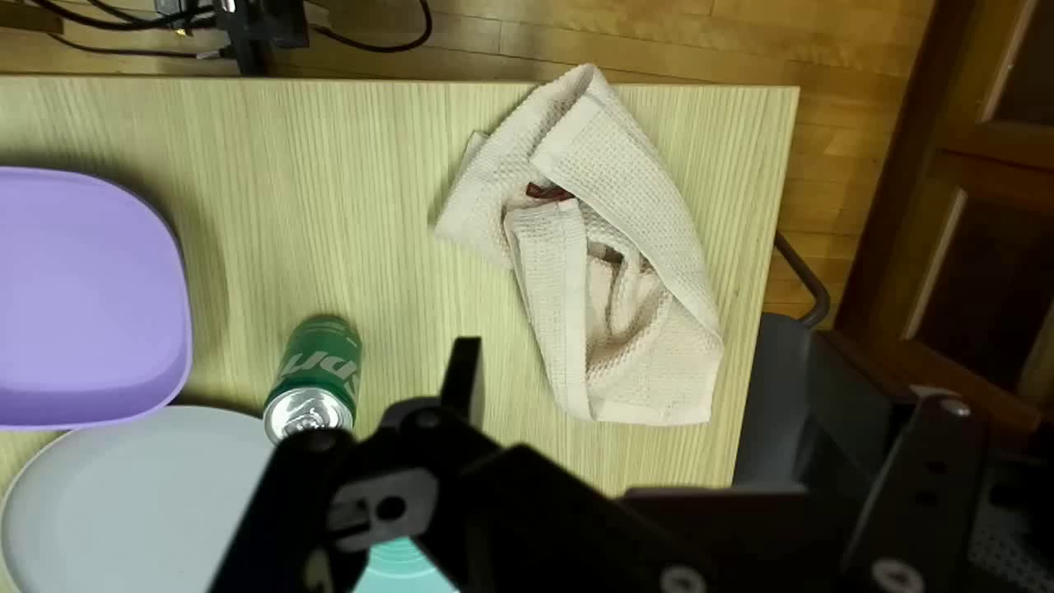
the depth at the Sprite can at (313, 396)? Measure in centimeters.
38.2 centimeters
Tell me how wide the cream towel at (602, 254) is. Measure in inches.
6.1 inches
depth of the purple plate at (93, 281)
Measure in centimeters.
42.3 centimeters
